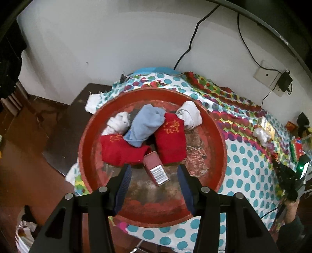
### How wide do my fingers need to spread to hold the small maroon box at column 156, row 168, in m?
Probably around 0.033 m.

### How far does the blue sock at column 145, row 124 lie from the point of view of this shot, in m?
Roughly 0.207 m from the viewpoint.

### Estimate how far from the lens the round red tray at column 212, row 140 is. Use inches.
Its depth is about 11.0 in.

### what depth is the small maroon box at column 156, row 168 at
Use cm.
Approximately 21.3 cm.

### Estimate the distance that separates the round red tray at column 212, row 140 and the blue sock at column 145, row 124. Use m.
approx 0.182 m

